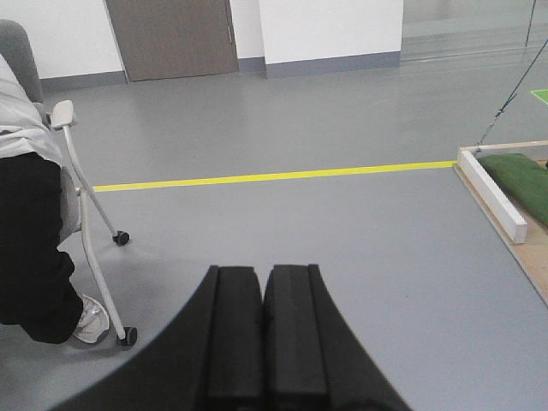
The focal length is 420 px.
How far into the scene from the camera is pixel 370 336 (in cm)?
114.6

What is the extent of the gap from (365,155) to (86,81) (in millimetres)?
2558

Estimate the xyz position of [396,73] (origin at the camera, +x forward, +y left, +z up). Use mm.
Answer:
(2891, -891, 762)

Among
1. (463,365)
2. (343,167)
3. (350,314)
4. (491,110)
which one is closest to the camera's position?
(463,365)

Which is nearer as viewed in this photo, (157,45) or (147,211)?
(147,211)

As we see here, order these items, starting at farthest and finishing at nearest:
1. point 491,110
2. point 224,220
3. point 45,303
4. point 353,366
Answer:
point 491,110
point 224,220
point 45,303
point 353,366

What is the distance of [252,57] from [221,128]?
1083 mm

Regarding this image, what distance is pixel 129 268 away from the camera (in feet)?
4.936

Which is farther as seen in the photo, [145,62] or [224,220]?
[145,62]

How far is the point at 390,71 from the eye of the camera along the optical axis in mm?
2938

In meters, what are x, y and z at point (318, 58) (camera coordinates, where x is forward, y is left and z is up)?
(3.052, -0.390, 0.911)

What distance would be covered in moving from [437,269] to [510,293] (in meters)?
0.202

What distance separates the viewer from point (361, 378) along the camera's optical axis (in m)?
0.090

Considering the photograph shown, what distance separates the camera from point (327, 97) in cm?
268.2

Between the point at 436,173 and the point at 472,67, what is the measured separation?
1415 millimetres

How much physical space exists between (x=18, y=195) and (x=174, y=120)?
1.811 metres

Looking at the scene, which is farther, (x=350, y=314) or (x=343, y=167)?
(x=343, y=167)

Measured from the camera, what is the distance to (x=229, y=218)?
1687 mm

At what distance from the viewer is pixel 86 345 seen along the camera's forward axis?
123.8cm

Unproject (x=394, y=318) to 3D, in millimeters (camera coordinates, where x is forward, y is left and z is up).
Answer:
(1185, -360, -371)

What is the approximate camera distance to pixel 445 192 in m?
1.665

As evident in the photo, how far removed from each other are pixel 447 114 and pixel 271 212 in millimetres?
1205

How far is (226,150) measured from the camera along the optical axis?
2226 mm
